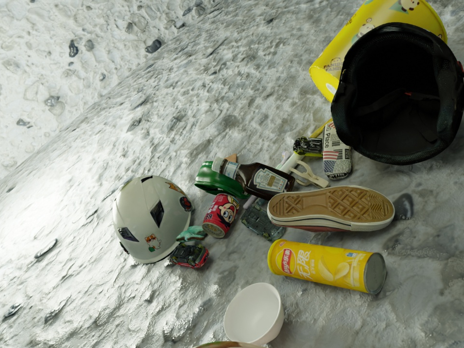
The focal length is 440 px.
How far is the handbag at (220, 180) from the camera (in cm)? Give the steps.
Edge pixels: (202, 163), (247, 198)
Actual span parallel to the image plane ≈ 14.6 cm
Span in pixels = √((247 − 202)² + (198 − 163)²) = 57 px
Distance from the camera = focal length × actual span / span in pixels = 440 × 14.6 / 57 = 112.7 cm
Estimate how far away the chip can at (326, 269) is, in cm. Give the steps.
Edge pixels: (268, 251), (386, 275)
Actual span parallel to the image plane ≈ 21.7 cm
Span in pixels = √((386 − 268)² + (275 − 251)²) = 120 px
Distance from the camera = focal length × actual span / span in pixels = 440 × 21.7 / 120 = 79.6 cm
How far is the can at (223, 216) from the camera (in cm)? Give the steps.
Edge pixels: (231, 195), (210, 235)
Actual span parallel to the image plane ≈ 11.0 cm
Span in pixels = √((231 − 210)² + (235 − 195)²) = 45 px
Distance from the camera = focal length × actual span / span in pixels = 440 × 11.0 / 45 = 107.6 cm
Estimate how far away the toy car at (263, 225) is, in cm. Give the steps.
Edge pixels: (244, 210), (282, 236)
Actual span parallel to the image plane ≈ 10.4 cm
Span in pixels = √((282 − 244)² + (236 − 210)²) = 46 px
Distance from the camera = focal length × actual span / span in pixels = 440 × 10.4 / 46 = 99.5 cm
